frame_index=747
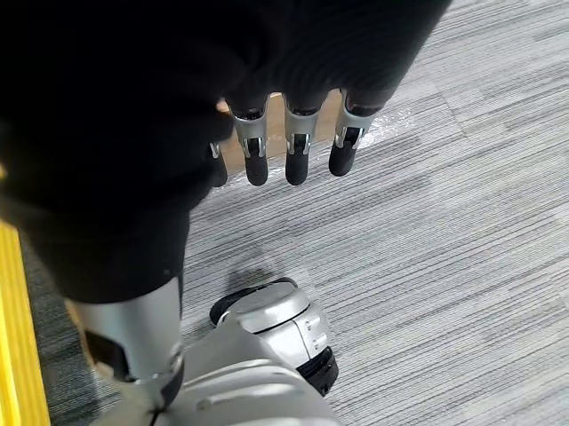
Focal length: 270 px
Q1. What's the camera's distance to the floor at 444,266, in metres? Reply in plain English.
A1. The floor at 444,266 sits about 0.547m away.

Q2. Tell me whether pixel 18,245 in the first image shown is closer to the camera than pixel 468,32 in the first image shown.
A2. Yep.

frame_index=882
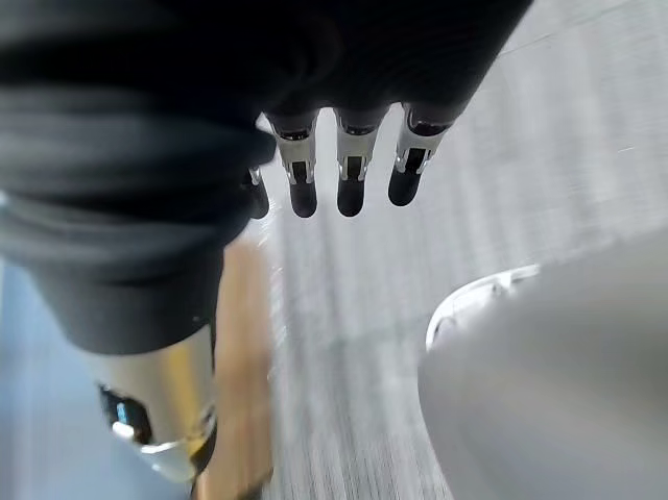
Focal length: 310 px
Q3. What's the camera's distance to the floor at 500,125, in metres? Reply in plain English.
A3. I'd estimate 0.540m.

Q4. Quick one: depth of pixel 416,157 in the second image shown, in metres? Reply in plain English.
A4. 0.141m, roughly.

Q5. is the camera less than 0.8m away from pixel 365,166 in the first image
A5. Yep.

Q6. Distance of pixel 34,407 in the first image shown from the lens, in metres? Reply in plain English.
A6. Estimated at 0.395m.

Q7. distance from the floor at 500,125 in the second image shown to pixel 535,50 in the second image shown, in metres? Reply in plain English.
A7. They're about 0.132m apart.

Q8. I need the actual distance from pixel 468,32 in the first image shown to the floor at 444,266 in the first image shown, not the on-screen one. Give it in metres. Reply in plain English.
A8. Around 0.620m.

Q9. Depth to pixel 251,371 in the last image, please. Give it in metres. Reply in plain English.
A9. Depth: 0.585m.

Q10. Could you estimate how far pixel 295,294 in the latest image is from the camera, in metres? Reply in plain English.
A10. I'd say 0.709m.

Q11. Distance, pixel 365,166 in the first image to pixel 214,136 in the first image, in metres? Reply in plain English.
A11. roughly 0.587m

